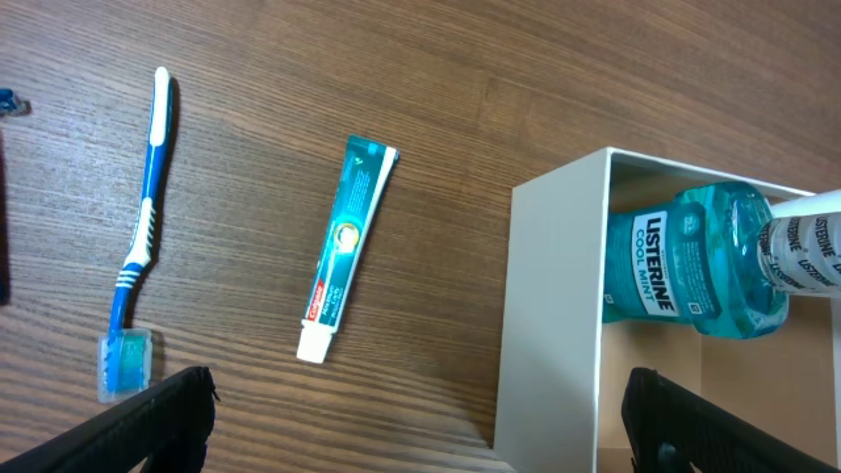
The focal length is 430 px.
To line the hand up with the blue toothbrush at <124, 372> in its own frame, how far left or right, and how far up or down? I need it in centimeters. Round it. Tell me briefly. The gripper should go 16 centimeters left and 9 centimeters down.
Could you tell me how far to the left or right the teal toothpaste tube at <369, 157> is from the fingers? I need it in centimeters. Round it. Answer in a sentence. The lateral shift required before the jaws line up with the teal toothpaste tube at <369, 157> is 3 centimeters left.
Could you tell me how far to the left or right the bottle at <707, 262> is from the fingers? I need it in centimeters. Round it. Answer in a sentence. The lateral shift required before the jaws line up with the bottle at <707, 262> is 13 centimeters right.
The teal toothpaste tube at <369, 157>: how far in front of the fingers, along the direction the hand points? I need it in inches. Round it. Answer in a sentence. Along the tool axis, the teal toothpaste tube at <369, 157> sits beyond the tool tip by 8 inches.
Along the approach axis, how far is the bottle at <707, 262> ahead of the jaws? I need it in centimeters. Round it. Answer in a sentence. The axial distance from the jaws to the bottle at <707, 262> is 10 centimeters.
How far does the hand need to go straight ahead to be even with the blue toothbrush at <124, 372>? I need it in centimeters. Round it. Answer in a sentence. The remaining forward travel before the fingers are even with the blue toothbrush at <124, 372> is 10 centimeters.
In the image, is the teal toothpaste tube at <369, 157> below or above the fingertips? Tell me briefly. In the image, the teal toothpaste tube at <369, 157> is above the fingertips.
